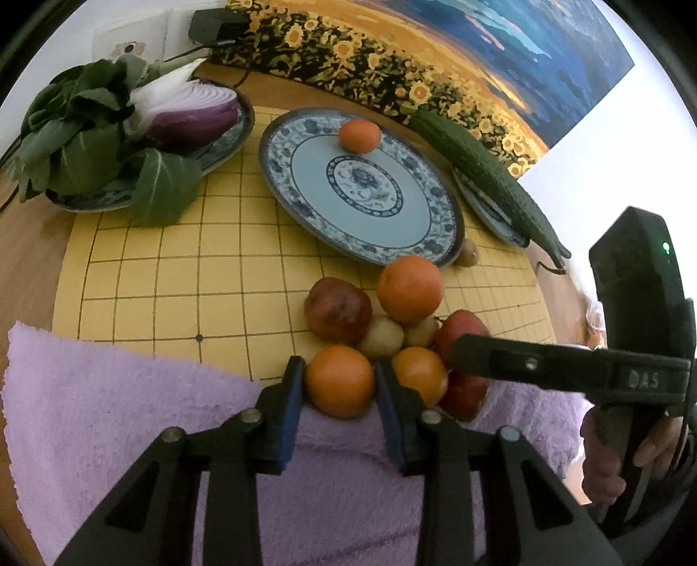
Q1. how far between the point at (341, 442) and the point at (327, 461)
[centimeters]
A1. Somewhere around 1.2cm.

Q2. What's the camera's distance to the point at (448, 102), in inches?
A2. Estimated at 10.1in.

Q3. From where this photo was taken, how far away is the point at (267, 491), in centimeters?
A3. That's 9.3cm.

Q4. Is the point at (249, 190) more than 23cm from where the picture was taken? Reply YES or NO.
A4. NO

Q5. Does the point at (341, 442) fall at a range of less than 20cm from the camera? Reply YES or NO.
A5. YES

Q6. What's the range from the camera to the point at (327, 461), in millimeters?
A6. I'd say 109mm.

